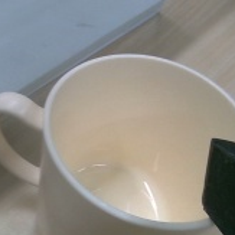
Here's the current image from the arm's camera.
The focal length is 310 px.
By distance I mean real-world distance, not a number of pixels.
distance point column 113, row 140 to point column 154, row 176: 3.5 cm
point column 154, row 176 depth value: 20.1 cm
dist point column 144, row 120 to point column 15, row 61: 11.7 cm
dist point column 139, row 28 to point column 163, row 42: 2.9 cm
